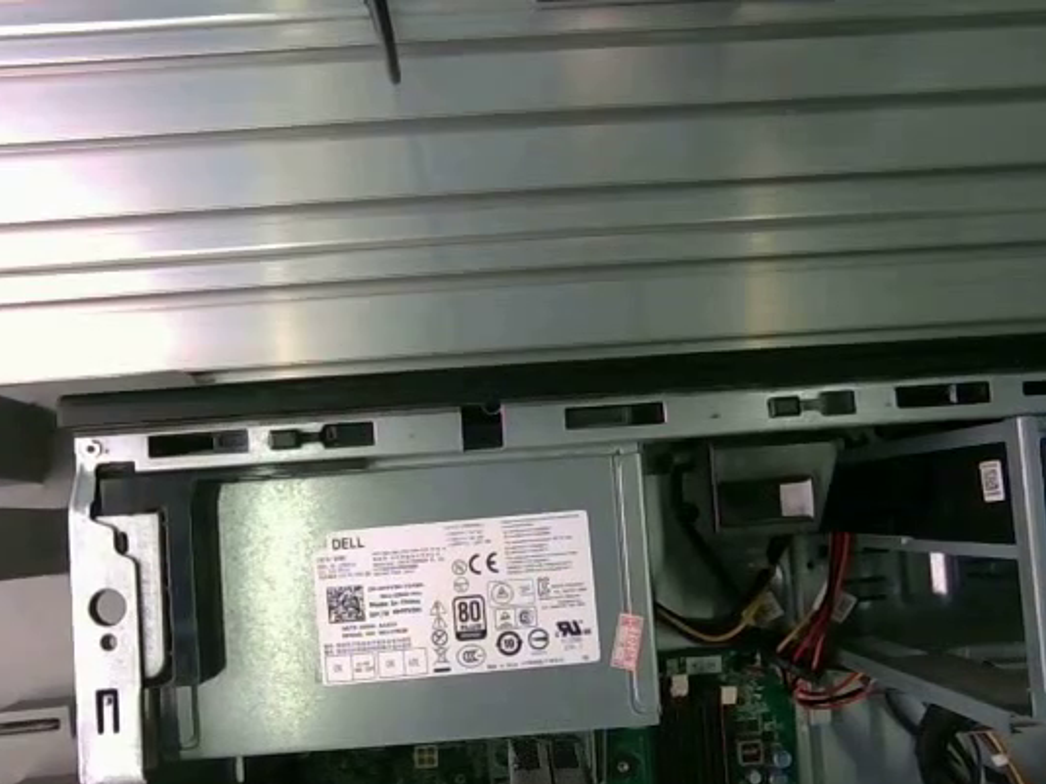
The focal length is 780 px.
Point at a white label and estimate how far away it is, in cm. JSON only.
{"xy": [483, 595], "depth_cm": 21.5}
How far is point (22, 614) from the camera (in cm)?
36.2
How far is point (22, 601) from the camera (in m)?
0.362
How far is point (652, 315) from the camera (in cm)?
38.2
